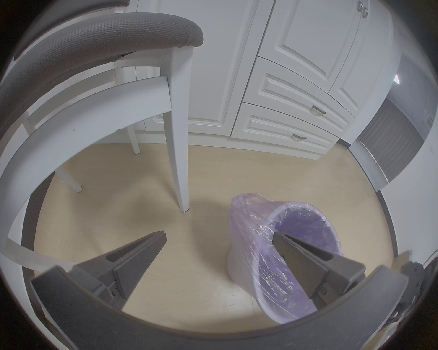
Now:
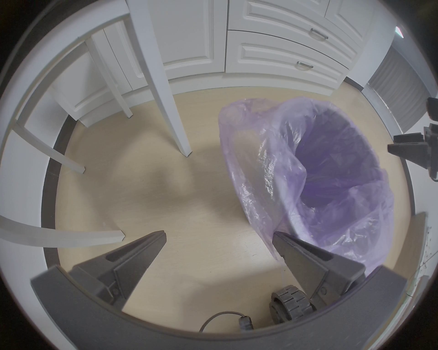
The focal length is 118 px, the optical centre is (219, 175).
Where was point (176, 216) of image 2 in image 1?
[167, 264]
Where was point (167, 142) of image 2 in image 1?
[168, 193]
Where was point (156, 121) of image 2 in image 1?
[161, 168]
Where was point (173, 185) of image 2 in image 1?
[168, 236]
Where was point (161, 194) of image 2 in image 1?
hidden
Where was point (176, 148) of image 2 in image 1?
[175, 202]
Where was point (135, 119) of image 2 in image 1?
[142, 159]
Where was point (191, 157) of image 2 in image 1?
[187, 214]
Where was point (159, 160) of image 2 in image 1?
[158, 209]
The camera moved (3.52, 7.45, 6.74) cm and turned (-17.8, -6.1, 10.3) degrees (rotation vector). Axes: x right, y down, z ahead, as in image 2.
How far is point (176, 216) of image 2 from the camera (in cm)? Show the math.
In image 1: (167, 264)
Lens distortion: too large to triangulate
Depth by eye ≈ 29.8 cm
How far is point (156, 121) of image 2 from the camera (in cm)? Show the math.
In image 1: (161, 168)
Lens distortion: too large to triangulate
Depth by eye ≈ 41.2 cm
